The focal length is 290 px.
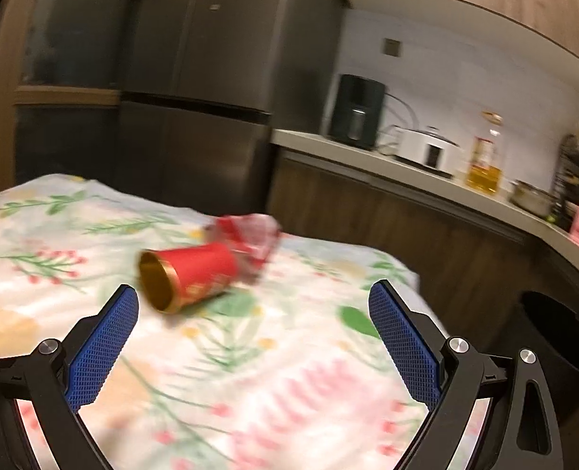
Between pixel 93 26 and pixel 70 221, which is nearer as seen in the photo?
pixel 70 221

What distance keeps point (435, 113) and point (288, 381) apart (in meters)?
1.363

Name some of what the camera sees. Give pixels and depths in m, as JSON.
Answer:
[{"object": "crumpled red foil wrapper", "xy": [253, 238], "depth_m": 0.329}, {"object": "red cylindrical paper cup", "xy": [189, 280], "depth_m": 0.232}, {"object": "floral tablecloth", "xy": [281, 403], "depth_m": 0.194}]

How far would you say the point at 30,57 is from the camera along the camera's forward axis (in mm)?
557

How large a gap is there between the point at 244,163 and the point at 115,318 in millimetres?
807

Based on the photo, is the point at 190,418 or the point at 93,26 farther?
the point at 93,26

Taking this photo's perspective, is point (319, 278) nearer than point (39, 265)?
No

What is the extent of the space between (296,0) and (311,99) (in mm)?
452

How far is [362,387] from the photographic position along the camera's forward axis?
0.223 m

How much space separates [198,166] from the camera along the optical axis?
90.6 centimetres

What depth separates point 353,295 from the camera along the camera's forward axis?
38.3cm

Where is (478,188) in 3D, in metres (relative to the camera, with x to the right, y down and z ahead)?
(0.796, -0.167, 1.002)

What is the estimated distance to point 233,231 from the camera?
31.6cm

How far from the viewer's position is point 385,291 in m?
0.103

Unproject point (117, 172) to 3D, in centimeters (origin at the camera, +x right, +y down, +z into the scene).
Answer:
(-74.8, -26.5, 107.9)

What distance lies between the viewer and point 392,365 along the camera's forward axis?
260 millimetres

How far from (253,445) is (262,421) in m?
0.022

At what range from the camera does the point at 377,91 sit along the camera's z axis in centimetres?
106.6
